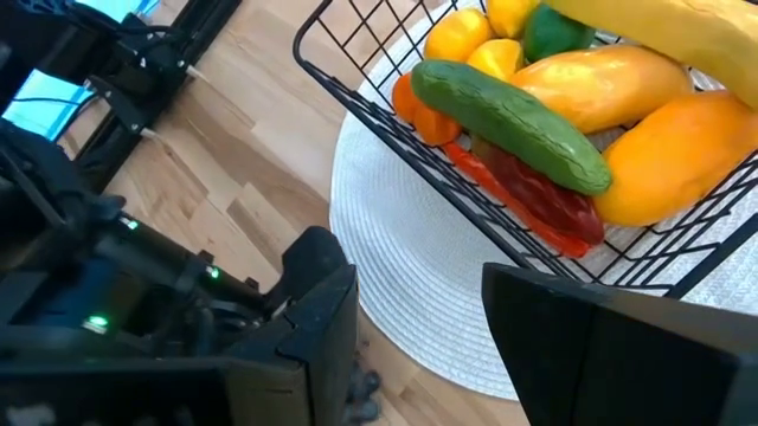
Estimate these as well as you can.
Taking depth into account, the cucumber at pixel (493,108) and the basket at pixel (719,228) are 0.166 metres apart.
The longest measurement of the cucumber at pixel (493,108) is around 0.157 metres.
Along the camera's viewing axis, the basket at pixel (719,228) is 0.245 metres out.
